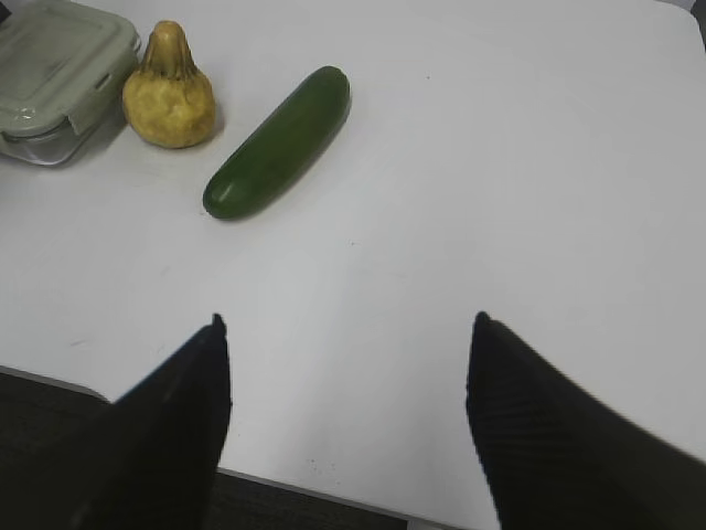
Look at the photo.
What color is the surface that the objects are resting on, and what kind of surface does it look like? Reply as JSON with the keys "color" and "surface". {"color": "white", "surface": "tabletop"}
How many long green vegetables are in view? There is one long green vegetable.
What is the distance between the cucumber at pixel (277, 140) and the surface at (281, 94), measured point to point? Estimated: 0.105 m.
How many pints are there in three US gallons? There are 24 pints in three US gallons.
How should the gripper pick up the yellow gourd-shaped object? Grip it gently around its wide, round lower part rather than pulling on its narrow top.
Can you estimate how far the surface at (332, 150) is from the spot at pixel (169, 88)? I get 0.137 m.
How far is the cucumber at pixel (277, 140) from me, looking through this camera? I'd say 0.407 m.
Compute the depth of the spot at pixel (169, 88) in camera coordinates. Depth: 0.397 m.
